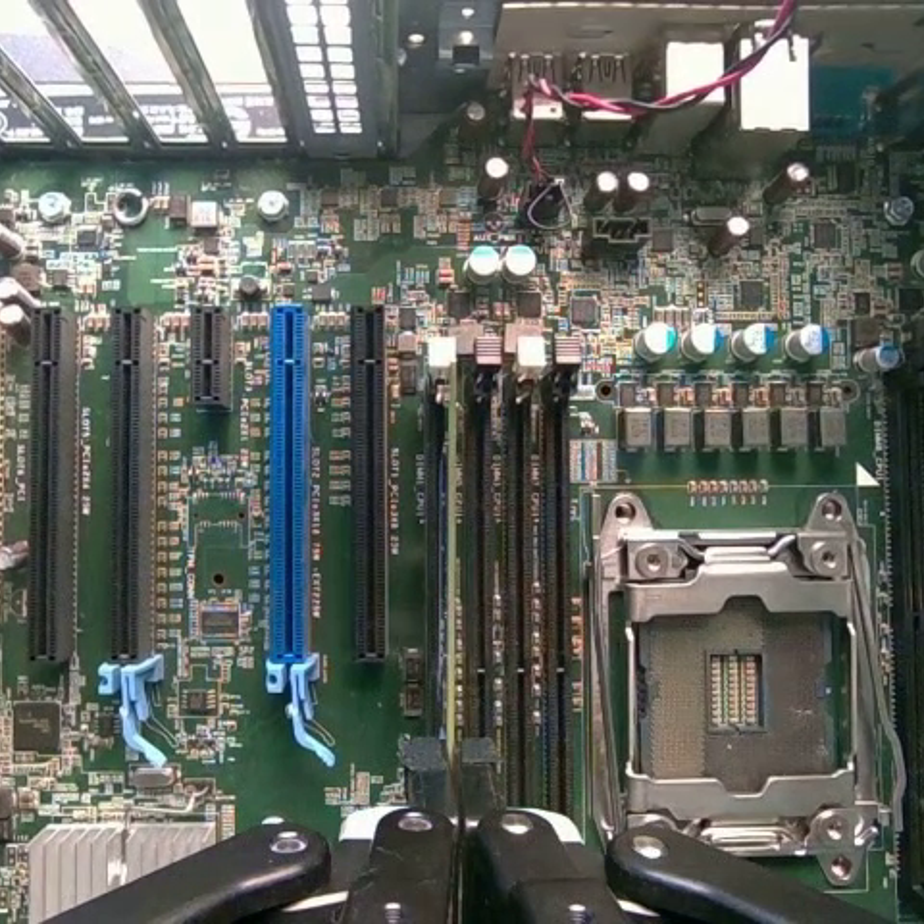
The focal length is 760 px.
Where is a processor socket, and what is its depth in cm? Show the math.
Position in the image: (736, 676)
Endpoints: (589, 687), (874, 690)
Size in the image = √((874 − 589)² + (690 − 687)²) = 285 px
Real size ≈ 7.7 cm
Distance = focal length × real size ÷ size in the image = 760 × 7.7 ÷ 285 = 20.5 cm
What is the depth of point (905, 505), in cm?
20.5
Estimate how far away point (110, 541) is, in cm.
20.1
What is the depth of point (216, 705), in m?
0.20
